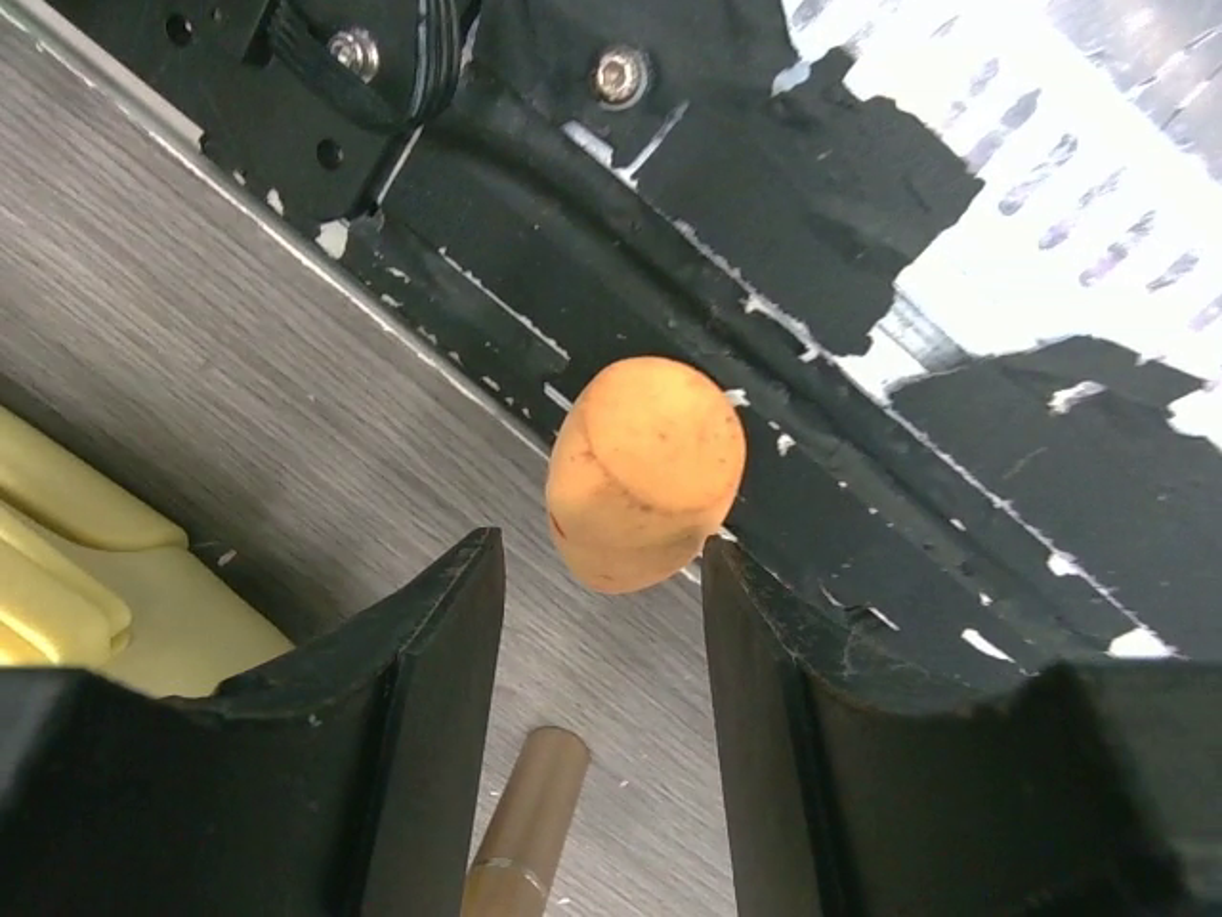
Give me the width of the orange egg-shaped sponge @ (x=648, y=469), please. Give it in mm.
approximately 39mm
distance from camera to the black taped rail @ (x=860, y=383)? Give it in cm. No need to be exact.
approximately 16cm
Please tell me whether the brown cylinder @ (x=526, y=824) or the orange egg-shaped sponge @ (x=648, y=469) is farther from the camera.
the brown cylinder
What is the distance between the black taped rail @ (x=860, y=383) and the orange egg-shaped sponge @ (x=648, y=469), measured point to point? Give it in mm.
approximately 55mm
